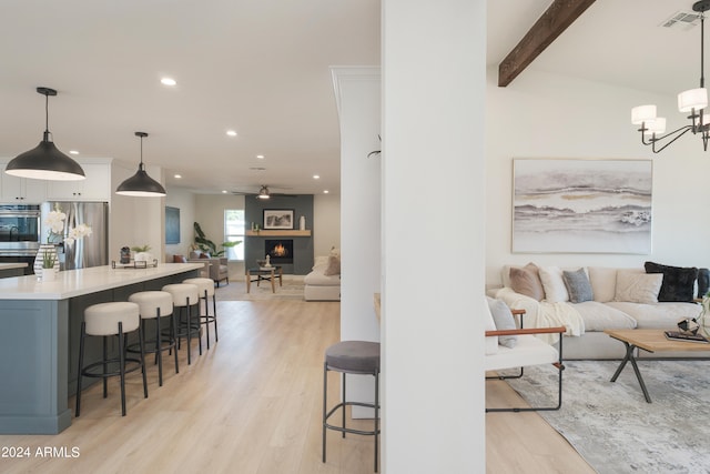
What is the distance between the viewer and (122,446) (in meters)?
2.38

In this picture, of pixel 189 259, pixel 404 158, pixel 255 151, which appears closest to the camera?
pixel 404 158

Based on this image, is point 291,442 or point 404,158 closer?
point 404,158

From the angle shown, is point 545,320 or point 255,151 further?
point 255,151

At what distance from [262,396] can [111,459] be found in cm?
110

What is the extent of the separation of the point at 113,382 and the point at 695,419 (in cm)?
456

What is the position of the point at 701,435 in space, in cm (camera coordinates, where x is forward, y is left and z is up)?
(253, -223, -128)

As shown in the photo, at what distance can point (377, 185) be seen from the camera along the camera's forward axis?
2.83 m

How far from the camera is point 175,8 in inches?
85.2

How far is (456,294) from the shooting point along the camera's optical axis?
162 cm

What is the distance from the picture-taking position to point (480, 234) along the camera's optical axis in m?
1.63

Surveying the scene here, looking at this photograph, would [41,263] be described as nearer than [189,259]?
Yes

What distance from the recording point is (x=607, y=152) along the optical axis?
16.1 feet

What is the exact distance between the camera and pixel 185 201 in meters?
11.1

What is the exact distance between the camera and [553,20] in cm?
325

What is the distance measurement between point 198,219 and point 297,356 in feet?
28.9

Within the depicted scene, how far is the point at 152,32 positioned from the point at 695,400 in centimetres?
468

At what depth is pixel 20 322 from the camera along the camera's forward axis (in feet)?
8.52

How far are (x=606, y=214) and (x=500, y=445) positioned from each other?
3650mm

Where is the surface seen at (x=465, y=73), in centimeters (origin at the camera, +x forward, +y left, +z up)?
(161, -45, 67)

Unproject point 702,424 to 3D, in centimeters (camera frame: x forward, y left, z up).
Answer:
(268, -237, -128)

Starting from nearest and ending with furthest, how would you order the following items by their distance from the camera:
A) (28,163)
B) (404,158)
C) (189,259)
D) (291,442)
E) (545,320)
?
(404,158), (291,442), (28,163), (545,320), (189,259)

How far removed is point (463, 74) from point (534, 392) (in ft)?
9.04
